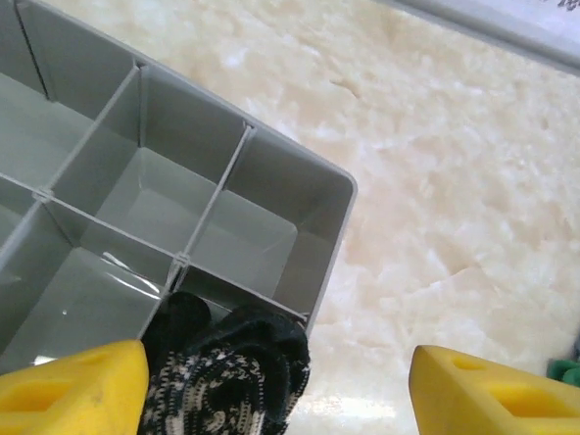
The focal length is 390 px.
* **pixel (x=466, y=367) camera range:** 0.08 m.
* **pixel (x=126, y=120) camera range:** 0.20 m.
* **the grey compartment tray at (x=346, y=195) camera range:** 0.20 m.
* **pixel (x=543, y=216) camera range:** 0.36 m.
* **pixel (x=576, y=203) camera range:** 0.38 m.
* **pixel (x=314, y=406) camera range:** 0.23 m.
